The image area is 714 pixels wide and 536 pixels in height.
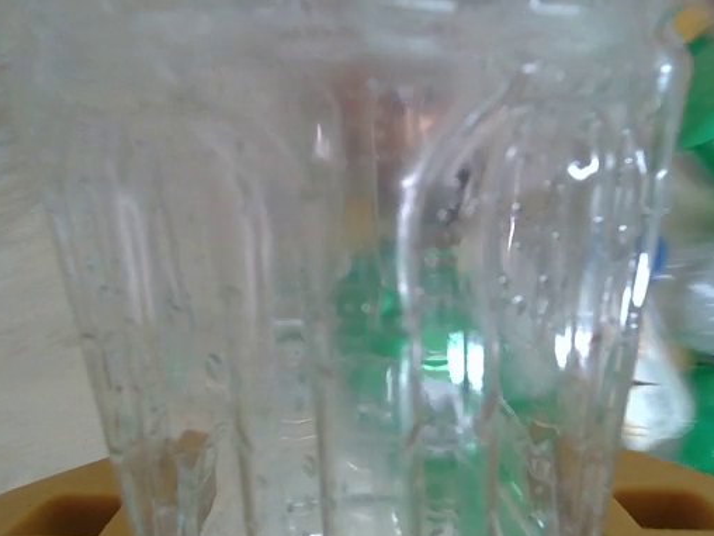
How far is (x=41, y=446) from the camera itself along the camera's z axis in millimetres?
200

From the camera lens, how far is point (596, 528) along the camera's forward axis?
0.065 metres

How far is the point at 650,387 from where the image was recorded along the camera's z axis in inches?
8.36

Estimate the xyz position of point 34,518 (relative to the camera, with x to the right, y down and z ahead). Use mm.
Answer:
(-41, 31, 69)

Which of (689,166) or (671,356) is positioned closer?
(671,356)

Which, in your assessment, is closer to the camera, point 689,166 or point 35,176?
point 35,176

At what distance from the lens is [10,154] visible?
0.654 feet

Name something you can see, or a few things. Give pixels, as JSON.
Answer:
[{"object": "clear bottle", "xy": [368, 273]}]

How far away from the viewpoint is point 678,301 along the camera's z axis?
0.261m

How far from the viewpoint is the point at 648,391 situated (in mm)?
212

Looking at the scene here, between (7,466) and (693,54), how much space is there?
1.181ft

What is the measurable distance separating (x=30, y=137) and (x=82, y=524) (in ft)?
0.570

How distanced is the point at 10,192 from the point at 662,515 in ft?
0.716

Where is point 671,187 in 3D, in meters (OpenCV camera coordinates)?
(0.175, -0.045, 0.300)

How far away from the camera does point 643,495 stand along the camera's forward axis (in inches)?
2.75

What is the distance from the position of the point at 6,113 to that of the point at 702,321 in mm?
311

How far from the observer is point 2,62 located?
0.653 feet
